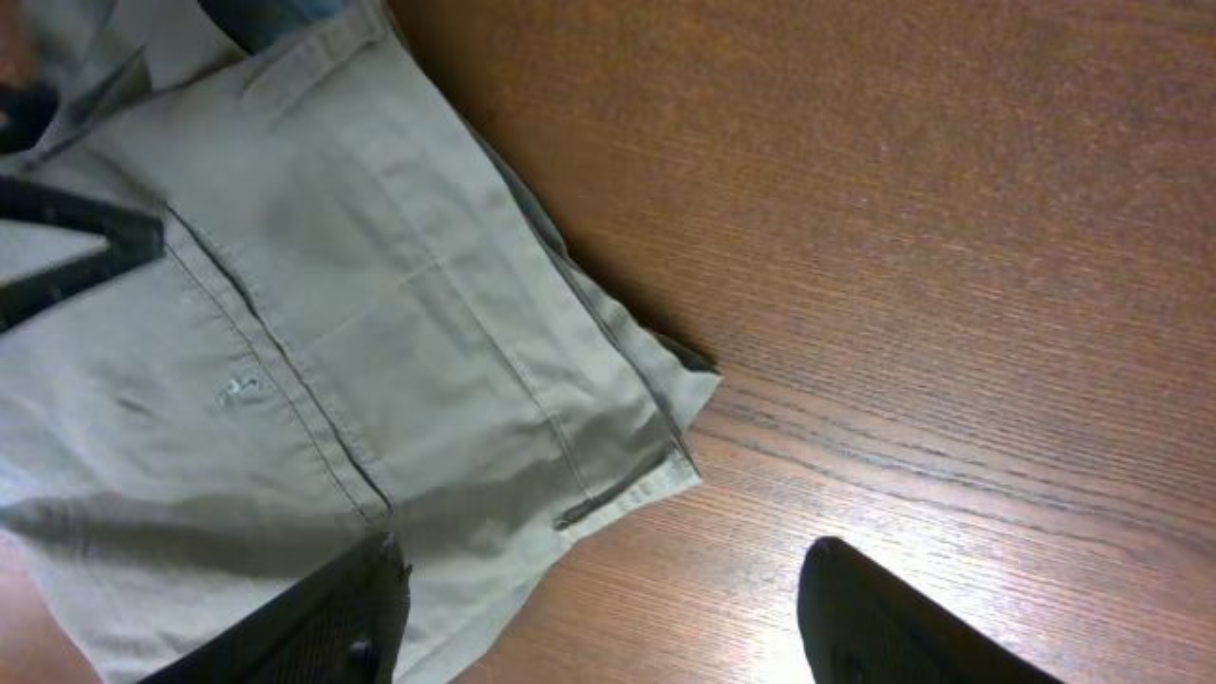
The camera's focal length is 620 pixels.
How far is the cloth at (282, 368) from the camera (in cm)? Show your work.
True size ≈ 26.1 cm
Edge pixels: (91, 130), (495, 635)
Apparent size = √((495 - 91)² + (635 - 130)²) = 647 px
Distance from the camera = focal length × true size / apparent size = 620 × 26.1 / 647 = 25.0 cm
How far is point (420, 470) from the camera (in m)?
0.256
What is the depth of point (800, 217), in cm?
21.9
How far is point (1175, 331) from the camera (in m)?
0.209
